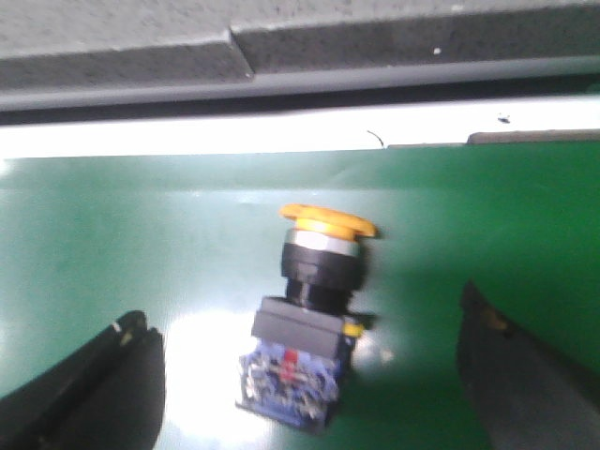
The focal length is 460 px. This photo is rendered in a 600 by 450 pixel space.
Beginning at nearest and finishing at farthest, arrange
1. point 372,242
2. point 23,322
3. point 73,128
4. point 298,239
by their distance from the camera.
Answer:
point 298,239 → point 372,242 → point 23,322 → point 73,128

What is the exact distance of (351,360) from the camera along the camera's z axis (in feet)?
0.60

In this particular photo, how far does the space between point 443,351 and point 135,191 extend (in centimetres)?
15.4

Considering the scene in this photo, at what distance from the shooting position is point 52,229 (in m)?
0.23

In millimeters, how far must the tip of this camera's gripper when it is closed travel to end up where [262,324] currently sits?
46

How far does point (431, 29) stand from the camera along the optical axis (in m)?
0.20

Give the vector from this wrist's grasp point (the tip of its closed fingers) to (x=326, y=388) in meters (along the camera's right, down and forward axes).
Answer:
(0.007, 0.025, 0.036)

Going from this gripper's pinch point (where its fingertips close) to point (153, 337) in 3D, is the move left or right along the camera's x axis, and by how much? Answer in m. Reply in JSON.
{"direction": "left", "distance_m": 0.037}

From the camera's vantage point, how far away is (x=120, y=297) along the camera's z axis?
0.21 m

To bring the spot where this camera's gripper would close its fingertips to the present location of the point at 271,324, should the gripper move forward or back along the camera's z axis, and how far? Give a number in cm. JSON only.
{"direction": "forward", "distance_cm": 4.2}

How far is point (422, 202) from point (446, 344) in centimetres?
5.7

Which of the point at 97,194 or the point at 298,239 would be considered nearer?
the point at 298,239

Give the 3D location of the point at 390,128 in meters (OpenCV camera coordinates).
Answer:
(0.044, -0.040, 0.218)

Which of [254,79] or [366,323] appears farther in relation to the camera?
[254,79]

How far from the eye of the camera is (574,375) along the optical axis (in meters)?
0.08

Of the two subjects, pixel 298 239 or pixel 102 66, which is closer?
pixel 298 239

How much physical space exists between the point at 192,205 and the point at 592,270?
0.546 ft

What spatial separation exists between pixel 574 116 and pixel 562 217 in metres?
0.05

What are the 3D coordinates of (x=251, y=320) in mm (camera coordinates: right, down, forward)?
(-19, 45, 197)

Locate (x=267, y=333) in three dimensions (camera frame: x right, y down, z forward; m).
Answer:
(-0.010, 0.041, 0.159)

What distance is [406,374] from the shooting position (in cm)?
18.0

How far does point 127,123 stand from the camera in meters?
0.26

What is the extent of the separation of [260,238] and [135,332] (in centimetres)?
10.6

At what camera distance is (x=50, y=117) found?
270mm

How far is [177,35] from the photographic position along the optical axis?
0.705 feet

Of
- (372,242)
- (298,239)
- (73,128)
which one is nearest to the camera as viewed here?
(298,239)

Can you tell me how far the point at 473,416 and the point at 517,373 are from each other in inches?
3.90
